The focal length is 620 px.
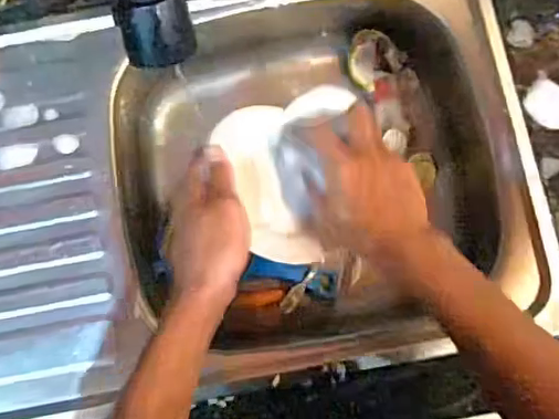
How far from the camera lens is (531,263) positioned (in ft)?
1.966

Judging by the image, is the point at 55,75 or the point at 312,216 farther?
the point at 55,75

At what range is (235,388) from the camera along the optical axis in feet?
1.914

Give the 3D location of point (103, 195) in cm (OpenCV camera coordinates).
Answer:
(-17.8, -1.5, 61.8)

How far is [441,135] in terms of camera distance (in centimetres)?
69.7

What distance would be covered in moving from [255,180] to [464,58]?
0.252 meters

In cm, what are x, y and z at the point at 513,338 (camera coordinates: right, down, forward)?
(16.9, 9.2, 46.2)

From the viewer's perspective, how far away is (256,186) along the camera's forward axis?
0.559 metres

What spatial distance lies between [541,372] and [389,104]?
1.207ft

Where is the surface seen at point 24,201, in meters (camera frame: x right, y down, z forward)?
(-0.256, -0.009, 0.613)

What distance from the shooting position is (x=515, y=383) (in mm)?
457

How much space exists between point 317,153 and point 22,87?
0.312 m

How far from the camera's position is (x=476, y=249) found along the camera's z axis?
654mm

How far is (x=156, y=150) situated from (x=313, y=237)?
9.76 inches

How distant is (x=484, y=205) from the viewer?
644 mm

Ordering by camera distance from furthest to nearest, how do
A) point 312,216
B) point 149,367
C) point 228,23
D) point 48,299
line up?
point 228,23
point 48,299
point 312,216
point 149,367

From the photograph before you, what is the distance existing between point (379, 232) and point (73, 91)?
1.114 ft

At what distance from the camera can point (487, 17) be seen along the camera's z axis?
0.618 metres

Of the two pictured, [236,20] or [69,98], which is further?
[236,20]

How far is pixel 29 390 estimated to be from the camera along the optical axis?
603mm

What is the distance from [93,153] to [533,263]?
0.440 m

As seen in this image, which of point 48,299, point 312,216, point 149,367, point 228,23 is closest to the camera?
point 149,367
